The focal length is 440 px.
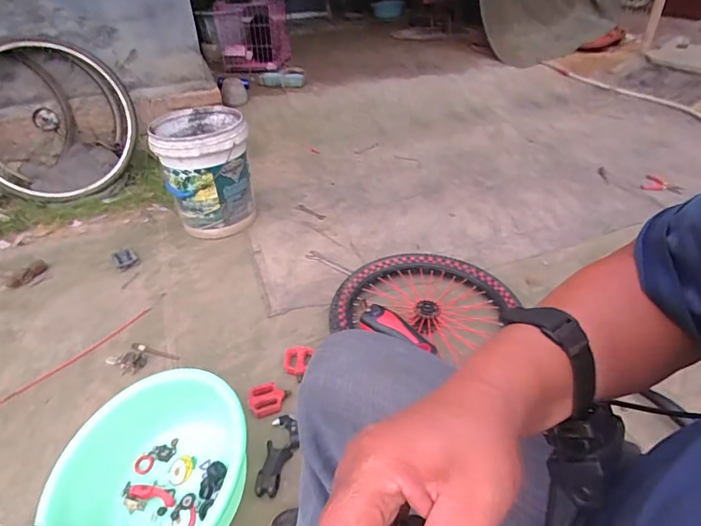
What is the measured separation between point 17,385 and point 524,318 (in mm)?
1166

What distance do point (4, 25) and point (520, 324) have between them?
2.132 metres

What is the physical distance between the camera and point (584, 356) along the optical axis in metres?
0.277

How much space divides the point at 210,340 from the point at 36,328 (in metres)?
0.487

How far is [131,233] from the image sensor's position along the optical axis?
162.3cm

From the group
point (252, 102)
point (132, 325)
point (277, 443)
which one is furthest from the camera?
point (252, 102)

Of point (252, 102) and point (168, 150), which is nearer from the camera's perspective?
point (168, 150)

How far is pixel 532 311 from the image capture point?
297 millimetres

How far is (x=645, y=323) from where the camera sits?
0.975 feet

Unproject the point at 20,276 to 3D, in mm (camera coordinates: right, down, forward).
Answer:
(-1010, 41, 1361)

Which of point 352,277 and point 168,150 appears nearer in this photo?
point 352,277

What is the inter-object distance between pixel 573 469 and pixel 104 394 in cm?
101.8

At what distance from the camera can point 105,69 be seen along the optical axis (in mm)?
1823

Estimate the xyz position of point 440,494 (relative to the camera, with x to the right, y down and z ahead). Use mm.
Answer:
(42, 107, 206)

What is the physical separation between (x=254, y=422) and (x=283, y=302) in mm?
406

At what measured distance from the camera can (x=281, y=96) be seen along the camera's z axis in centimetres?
252.3

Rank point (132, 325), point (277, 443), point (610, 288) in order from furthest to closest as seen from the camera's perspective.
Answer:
point (132, 325) > point (277, 443) > point (610, 288)

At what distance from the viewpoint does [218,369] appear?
1.059 m

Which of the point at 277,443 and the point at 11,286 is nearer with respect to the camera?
the point at 277,443

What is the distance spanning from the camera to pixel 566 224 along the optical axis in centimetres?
148.8

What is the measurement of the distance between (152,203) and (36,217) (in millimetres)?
408

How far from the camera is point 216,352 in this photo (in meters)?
1.061

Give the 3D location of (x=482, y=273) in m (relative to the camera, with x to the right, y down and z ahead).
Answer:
(0.364, 0.028, 1.226)
